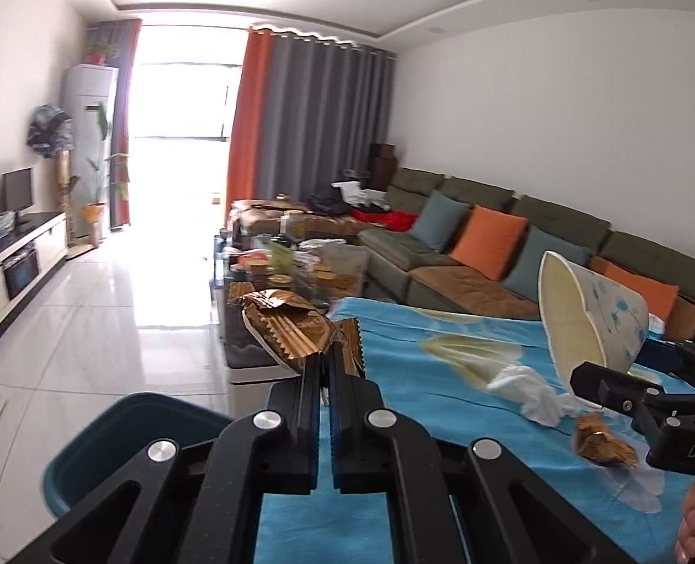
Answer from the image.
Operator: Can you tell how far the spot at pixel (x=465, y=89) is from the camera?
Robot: 2.62 metres.
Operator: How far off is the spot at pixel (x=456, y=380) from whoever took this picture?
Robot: 0.36 metres.
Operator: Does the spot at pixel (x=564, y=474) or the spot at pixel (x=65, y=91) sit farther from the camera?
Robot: The spot at pixel (x=65, y=91).
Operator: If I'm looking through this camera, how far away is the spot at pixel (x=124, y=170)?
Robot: 2.80 metres.
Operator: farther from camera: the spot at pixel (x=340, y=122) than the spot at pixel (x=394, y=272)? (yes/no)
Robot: Yes.
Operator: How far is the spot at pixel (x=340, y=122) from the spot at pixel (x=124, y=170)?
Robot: 2.48 metres.
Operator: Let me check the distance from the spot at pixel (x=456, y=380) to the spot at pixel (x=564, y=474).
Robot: 0.17 metres.
